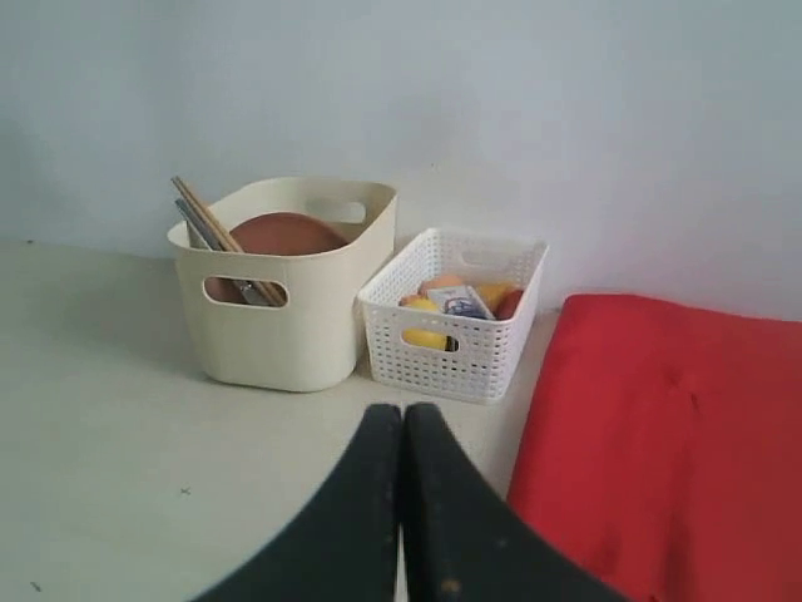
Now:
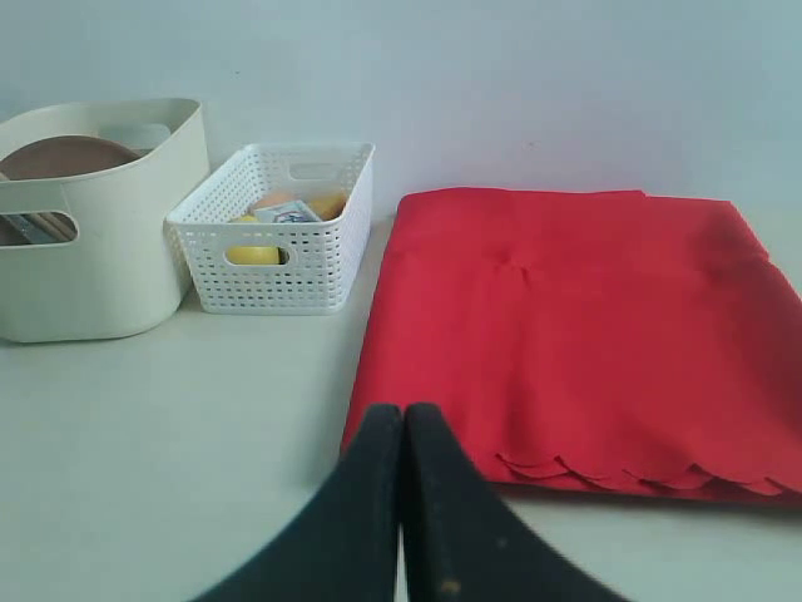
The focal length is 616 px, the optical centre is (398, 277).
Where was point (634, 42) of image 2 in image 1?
out of view
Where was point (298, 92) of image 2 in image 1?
[483, 187]
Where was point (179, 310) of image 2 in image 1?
[352, 375]
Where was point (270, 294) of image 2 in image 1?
[434, 375]
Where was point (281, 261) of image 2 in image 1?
[450, 348]
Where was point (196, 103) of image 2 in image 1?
[392, 191]
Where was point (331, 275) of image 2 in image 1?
[495, 369]
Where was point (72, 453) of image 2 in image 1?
[256, 497]
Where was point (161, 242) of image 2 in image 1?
[348, 315]
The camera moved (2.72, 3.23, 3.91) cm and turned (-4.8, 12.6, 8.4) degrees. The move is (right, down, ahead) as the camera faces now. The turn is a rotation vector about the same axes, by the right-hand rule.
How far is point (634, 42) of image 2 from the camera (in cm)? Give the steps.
In image 1: out of view, so can't triangulate
Depth ~ 59.0 cm
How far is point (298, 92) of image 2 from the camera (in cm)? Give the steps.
In image 1: (483, 187)
Lens distortion: small
Corrected for the turn = (483, 187) rotated by (4.8, -12.6, -8.4) degrees = (329, 132)
Disparity in y = 132 - 92 = 40 px
Pixels from centre = 132 - 277 = -145 px
Depth = (focal length * move down - pixels from centre * move ahead) / disparity = (616 * 3.23 - (-145) * 3.91) / 40 = (1989.68 - (-566.95)) / 40 = 2556.63 / 40 = 63.9 cm
